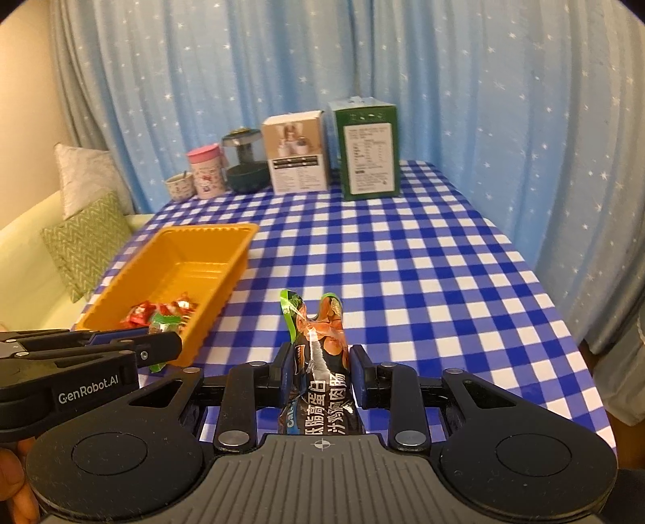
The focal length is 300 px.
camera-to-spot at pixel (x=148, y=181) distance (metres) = 1.260
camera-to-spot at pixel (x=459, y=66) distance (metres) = 0.638
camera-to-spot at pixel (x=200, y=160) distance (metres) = 0.735
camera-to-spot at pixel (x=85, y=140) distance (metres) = 1.172
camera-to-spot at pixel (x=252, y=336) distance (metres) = 0.381
